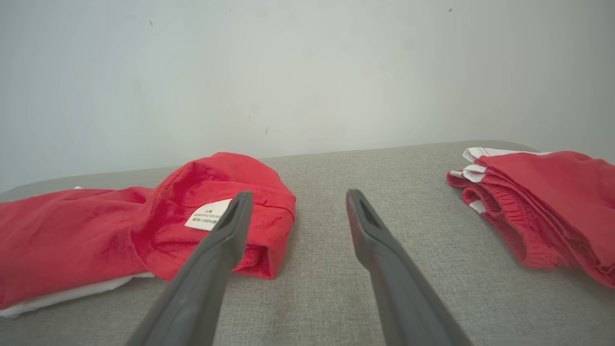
> At what distance from the camera does the garment at (96,230) appear in cm? Answer in JSON.
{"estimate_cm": 19.1}
> how far away is the point at (420,92) from the camera in this shot
In cm, please. Answer in JSON.
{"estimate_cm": 51.2}
> how far away is the point at (343,21) from the camera in this shot
In cm, please. Answer in JSON.
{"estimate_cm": 45.1}
> Who's closer to the camera, the point at (516,216) or the point at (356,34)? Answer in JSON.
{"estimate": "point at (516,216)"}
> Which is nearer in depth, the point at (124,213) or the point at (195,128)? Answer in JSON.
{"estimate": "point at (124,213)"}
> From the camera, how far is the point at (289,262) in cm? Answer in JSON.
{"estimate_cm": 20.5}
